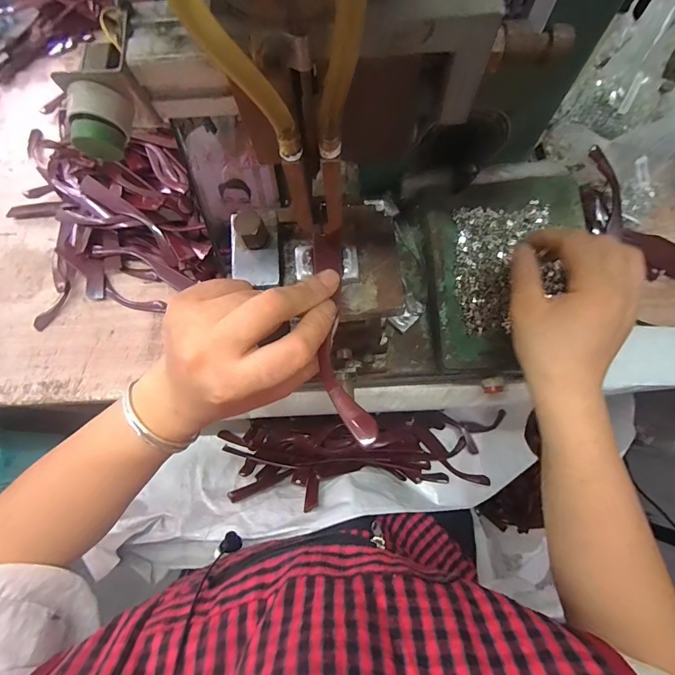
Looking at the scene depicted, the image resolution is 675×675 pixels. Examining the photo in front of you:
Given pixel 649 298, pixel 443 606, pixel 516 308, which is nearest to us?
pixel 443 606

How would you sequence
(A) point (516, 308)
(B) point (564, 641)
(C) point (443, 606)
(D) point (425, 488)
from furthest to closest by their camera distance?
(D) point (425, 488)
(A) point (516, 308)
(C) point (443, 606)
(B) point (564, 641)

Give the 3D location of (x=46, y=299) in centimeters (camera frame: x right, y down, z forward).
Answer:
(-36.5, -4.7, 49.4)

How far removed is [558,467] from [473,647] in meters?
0.153

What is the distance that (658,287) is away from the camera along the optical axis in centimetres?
49.0

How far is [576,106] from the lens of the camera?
518 millimetres

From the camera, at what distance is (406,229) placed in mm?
441

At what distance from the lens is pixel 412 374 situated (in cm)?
39.9

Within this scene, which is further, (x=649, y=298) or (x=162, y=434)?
(x=649, y=298)

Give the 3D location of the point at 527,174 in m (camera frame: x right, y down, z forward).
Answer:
(0.203, -0.174, 0.420)

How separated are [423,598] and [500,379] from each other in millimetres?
246

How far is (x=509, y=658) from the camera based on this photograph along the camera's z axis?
19.0 centimetres

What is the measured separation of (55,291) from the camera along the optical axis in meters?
0.495

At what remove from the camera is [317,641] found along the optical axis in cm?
19.6

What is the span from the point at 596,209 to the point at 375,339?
361 mm

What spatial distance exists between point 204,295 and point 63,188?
0.459 m

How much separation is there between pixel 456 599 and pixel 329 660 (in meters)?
0.082

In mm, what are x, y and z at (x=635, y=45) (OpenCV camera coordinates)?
(364, -356, 479)

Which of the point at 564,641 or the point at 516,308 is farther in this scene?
the point at 516,308

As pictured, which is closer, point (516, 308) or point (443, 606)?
point (443, 606)

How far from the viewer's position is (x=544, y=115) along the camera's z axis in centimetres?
36.2

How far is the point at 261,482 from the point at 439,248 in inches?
14.71

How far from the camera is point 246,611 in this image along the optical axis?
244mm
